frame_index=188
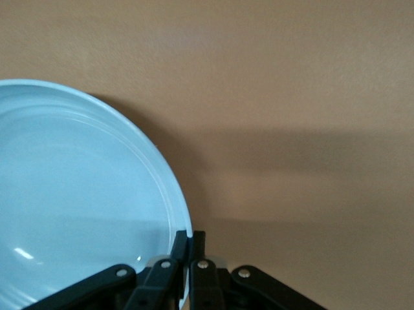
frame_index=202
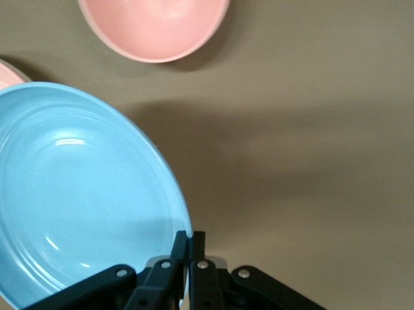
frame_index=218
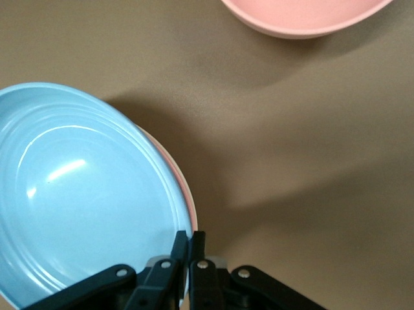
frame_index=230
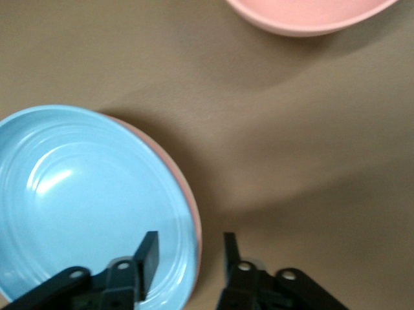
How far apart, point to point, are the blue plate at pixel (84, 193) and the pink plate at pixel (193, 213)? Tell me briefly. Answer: ~10.3 cm
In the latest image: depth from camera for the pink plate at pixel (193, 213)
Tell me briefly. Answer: Roughly 18.2 cm.
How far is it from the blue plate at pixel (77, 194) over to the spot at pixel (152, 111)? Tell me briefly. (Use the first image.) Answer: Close to 7.6 cm.
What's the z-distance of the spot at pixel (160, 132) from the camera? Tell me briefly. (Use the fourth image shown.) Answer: About 21.3 cm.
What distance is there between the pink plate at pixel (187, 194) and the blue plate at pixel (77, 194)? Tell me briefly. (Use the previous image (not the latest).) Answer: Roughly 7.8 cm in a straight line.
